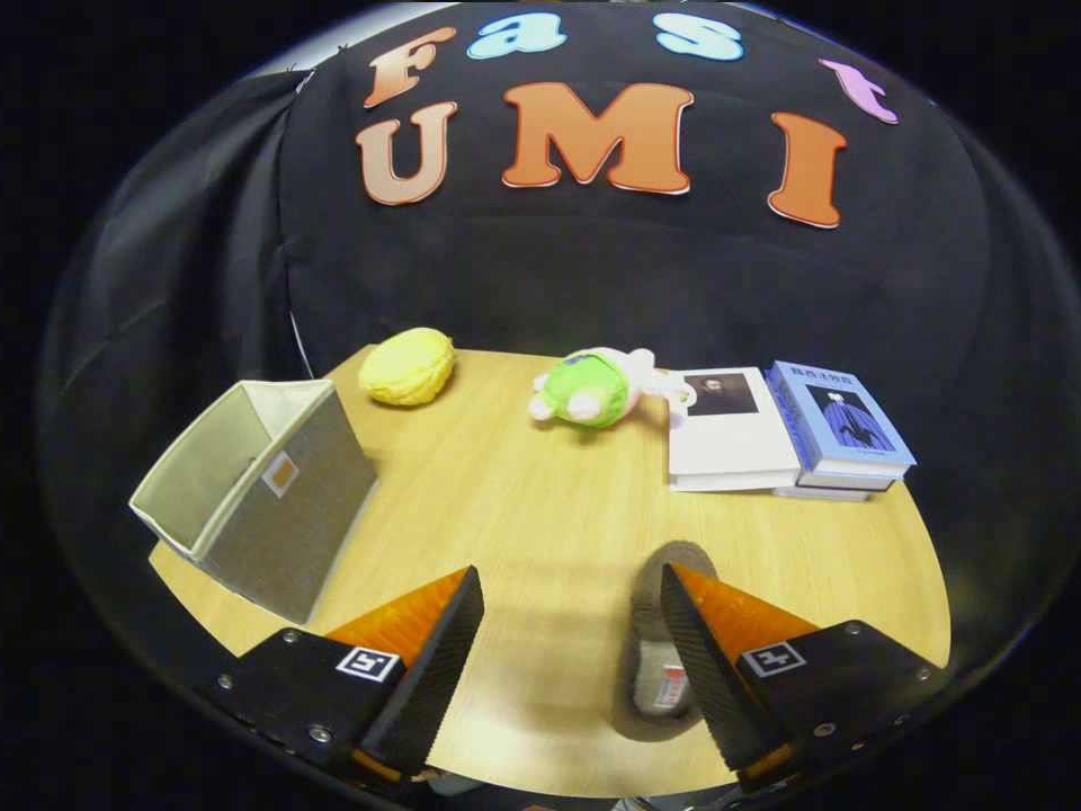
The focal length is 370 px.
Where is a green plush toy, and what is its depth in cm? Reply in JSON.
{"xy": [599, 381], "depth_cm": 46.4}
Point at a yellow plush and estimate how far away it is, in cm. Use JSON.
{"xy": [404, 373], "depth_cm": 53.0}
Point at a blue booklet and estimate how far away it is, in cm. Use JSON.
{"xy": [849, 443], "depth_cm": 35.4}
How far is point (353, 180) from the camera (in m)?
0.598
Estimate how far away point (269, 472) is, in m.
0.236
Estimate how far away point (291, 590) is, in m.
0.241
